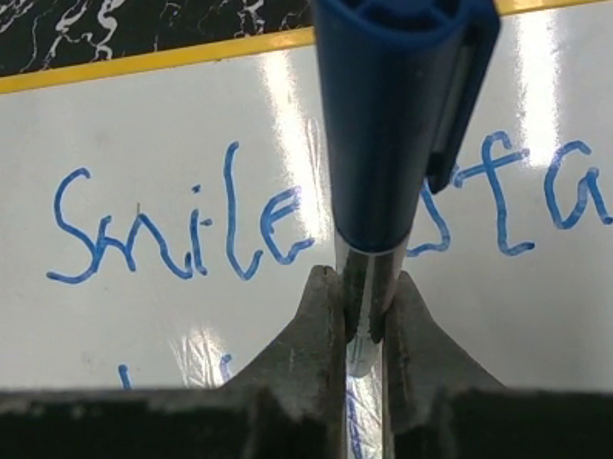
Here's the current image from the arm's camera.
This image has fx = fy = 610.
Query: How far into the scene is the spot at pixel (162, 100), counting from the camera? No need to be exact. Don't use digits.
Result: twenty-two centimetres
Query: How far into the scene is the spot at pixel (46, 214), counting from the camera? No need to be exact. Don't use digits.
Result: twenty-three centimetres
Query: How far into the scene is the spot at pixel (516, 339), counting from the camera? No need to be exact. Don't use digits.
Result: eighteen centimetres
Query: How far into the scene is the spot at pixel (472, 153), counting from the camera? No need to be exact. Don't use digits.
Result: eighteen centimetres
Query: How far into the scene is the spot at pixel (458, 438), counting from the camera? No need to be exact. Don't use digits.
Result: four centimetres
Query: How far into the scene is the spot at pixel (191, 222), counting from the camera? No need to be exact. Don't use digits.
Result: twenty-two centimetres
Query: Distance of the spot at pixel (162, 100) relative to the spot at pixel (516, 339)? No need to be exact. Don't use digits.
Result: fourteen centimetres
